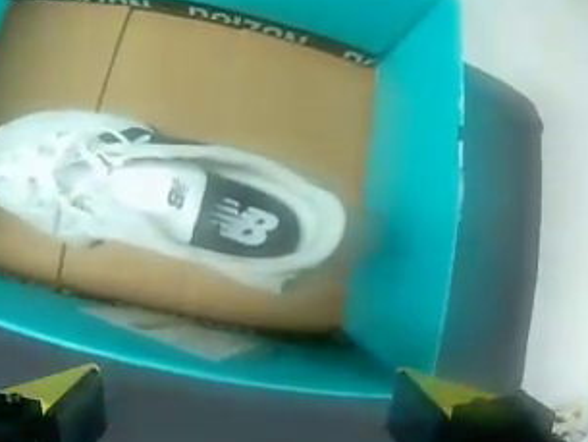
the teal shoebox near (419, 201) depth estimate (cm) = 27.6
depth to point (137, 31) (cm) = 33.8
point (353, 406) observed depth (cm) = 36.4
